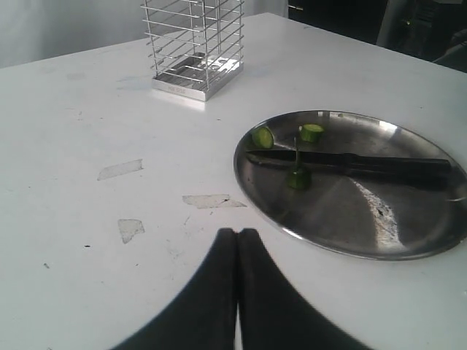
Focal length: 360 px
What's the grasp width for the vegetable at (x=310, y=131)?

2.8 centimetres

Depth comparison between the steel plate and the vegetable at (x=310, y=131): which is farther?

The vegetable

